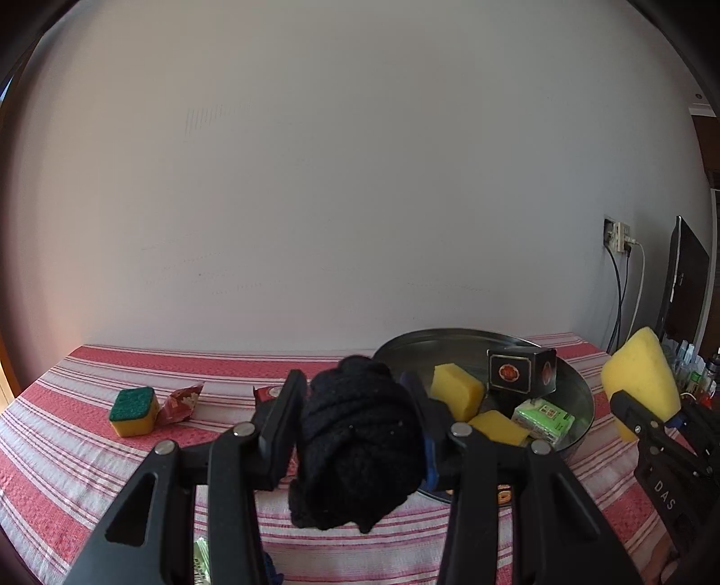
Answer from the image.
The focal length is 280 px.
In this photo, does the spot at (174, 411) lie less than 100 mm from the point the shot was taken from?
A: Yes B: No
B: No
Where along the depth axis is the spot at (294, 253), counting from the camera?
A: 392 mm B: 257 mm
A: 392 mm
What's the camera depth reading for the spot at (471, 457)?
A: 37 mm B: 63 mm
B: 63 mm
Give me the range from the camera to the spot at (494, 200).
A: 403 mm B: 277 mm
A: 403 mm
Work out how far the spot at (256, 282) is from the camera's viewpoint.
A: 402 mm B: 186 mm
A: 402 mm
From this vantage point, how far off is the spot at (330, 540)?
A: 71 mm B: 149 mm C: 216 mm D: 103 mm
B: 149 mm
